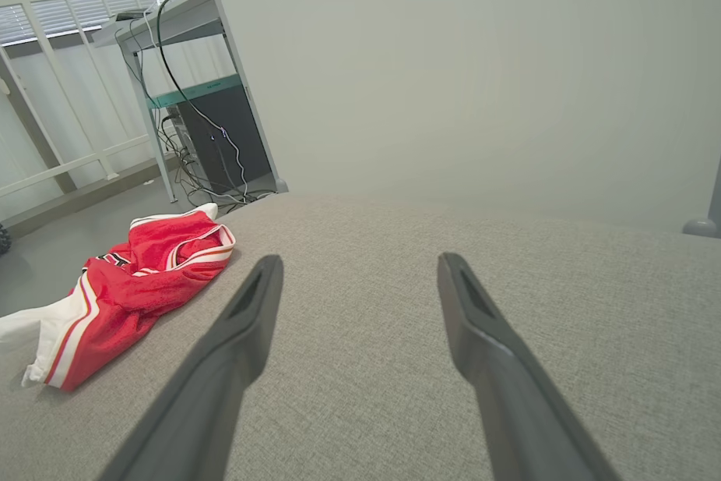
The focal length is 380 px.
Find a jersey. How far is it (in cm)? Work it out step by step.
Location: (128, 286)
Edge pixels: (36, 351), (221, 223)
Apparent size = √((221 − 36)² + (351 − 223)²) = 225 px
True size ≈ 20.8 cm
Depth = focal length × true size / apparent size = 380 × 20.8 / 225 = 35.1 cm
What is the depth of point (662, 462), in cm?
16.4
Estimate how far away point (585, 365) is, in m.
0.22
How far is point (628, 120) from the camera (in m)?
0.53
